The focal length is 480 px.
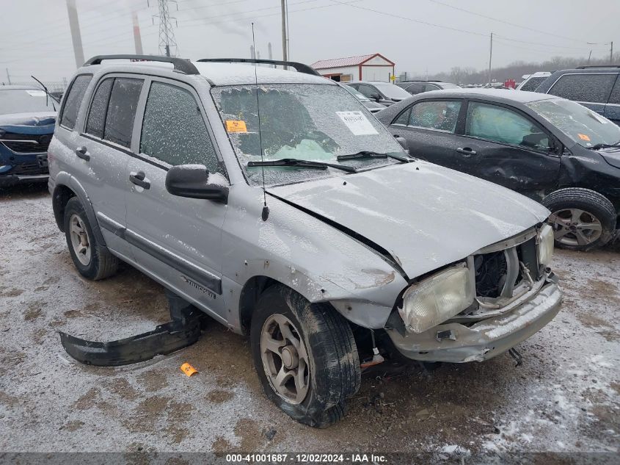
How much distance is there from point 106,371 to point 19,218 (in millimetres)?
4445

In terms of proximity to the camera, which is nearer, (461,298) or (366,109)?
(461,298)

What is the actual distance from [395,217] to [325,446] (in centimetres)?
123

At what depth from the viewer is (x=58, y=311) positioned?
3926 mm

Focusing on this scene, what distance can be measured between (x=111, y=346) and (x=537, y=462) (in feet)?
8.48

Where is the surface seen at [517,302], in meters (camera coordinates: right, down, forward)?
(1.13, 0.38, 2.61)

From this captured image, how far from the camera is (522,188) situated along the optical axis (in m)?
5.21

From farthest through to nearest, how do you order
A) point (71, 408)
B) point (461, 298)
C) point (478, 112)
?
point (478, 112) > point (71, 408) > point (461, 298)

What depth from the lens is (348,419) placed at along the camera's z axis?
263cm

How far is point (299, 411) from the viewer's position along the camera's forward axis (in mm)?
2551

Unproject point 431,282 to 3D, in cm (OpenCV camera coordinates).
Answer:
(57, 23, 223)

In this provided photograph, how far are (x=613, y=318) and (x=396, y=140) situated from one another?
2.18 meters

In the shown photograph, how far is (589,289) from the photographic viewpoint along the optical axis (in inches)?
166

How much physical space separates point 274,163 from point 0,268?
3.56m

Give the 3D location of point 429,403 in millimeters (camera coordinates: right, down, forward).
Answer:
(689, 984, 2758)

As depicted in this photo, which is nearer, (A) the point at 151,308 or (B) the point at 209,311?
(B) the point at 209,311

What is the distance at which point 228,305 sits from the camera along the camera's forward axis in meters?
2.81

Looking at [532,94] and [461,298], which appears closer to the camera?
[461,298]

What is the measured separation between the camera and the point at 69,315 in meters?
3.86

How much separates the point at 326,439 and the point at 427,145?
4133 mm

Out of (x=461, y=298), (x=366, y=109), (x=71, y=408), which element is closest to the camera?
(x=461, y=298)

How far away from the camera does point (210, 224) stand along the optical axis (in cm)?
278

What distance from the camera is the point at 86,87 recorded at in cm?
419
